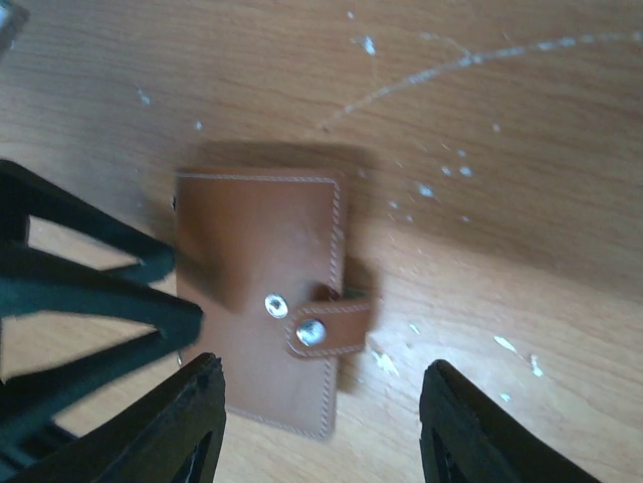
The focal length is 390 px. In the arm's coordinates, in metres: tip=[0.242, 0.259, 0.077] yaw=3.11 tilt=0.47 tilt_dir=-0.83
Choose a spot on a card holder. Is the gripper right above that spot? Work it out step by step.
Card holder: pixel (261, 272)
Spot straight below the gripper: (383, 297)
Offset right in the image ~ -0.044 m
Offset up in the image ~ 0.011 m
Image right, in the arm's axes = (cos(yaw), sin(yaw)) = (cos(3.11), sin(3.11)) = (-1.000, 0.032)
Image up, in the arm's axes = (-sin(yaw), cos(yaw)) = (-0.032, -1.000)
Move = offset right * image right + offset up * image up = -0.044 * (-1.000, 0.032) + 0.011 * (-0.032, -1.000) = (0.044, -0.012) m
Target = tip + move = (0.242, 0.259) + (0.044, -0.012) = (0.286, 0.247) m
Distance to move = sqrt(0.044**2 + (-0.012)**2) = 0.046 m
Lined up (within 0.02 m)? 0.046 >= 0.02, so no
